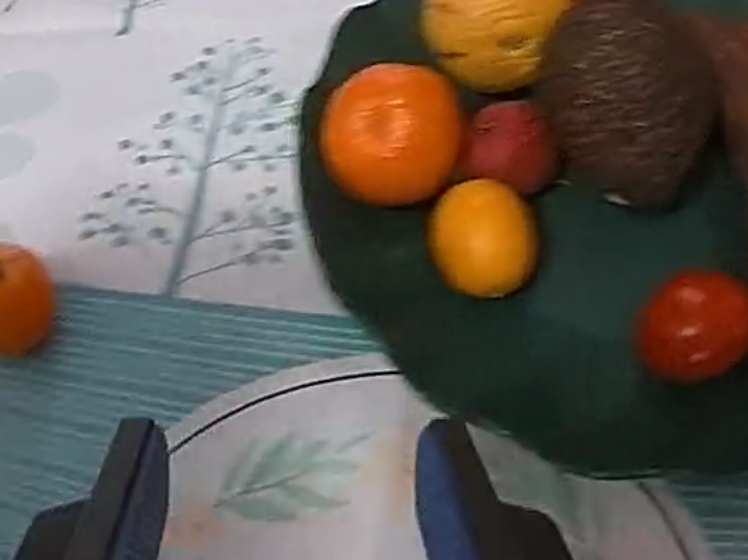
How much jaw opening does the fruit near (393,121) require (centimetres)?

Probably around 4.6 cm.

Can you see whether the fruit near (393,121) or the red tomato near (696,331) is farther from the camera?

The more distant is the fruit.

